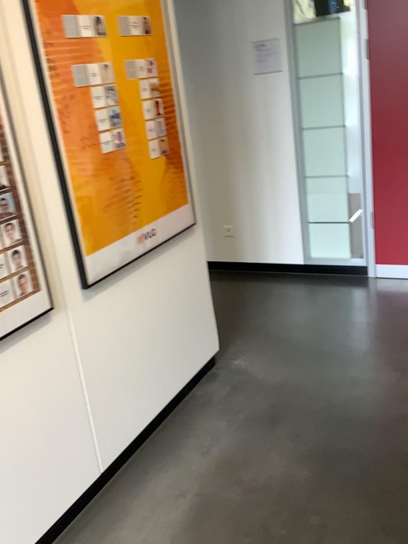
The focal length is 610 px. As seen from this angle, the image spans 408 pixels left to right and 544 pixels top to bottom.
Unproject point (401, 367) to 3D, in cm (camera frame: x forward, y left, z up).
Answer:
(316, -102, -49)

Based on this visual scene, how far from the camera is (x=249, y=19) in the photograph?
4.23 m

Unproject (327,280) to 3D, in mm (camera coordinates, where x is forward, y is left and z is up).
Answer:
(4436, -892, -65)

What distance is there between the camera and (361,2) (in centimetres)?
387

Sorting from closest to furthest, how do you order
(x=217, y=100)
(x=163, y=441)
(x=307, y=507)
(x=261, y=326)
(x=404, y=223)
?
(x=307, y=507)
(x=163, y=441)
(x=261, y=326)
(x=404, y=223)
(x=217, y=100)

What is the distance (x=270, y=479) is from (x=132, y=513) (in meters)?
0.56

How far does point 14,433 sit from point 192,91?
3168 millimetres

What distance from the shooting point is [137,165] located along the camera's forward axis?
264 cm

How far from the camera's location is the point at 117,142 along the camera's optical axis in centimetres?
249

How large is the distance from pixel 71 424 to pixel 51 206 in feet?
2.72

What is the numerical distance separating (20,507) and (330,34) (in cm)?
355

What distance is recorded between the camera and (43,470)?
2.20m

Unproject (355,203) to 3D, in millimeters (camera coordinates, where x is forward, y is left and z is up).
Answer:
(4397, -1092, 493)

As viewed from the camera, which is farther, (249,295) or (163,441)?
(249,295)

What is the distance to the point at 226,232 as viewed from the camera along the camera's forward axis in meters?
4.88

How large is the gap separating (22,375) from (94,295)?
47 centimetres

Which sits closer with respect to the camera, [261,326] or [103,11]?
[103,11]

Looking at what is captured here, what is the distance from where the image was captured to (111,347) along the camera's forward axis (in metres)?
2.56

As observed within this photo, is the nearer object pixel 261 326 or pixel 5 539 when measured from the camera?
pixel 5 539

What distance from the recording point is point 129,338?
267cm

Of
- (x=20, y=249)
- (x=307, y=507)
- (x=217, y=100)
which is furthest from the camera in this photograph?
(x=217, y=100)

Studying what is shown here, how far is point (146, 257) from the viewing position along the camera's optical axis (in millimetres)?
2761

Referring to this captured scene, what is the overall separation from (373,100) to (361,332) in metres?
1.56
